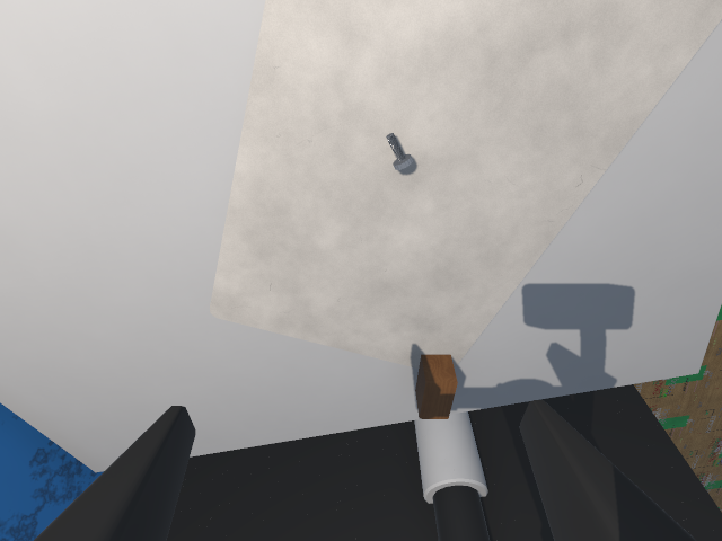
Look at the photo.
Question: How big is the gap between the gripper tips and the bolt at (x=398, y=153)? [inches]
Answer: Roughly 7.8 in.

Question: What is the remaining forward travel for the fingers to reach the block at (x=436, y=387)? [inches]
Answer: The block at (x=436, y=387) is 6.5 in ahead.

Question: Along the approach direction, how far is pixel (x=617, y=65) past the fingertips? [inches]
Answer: It's 8.0 in.

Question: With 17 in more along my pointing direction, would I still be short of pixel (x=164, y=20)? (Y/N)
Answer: N

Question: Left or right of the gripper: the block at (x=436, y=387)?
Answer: I'd say right.

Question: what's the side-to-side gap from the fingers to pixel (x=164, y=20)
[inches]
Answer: Roughly 4.5 in to the left.

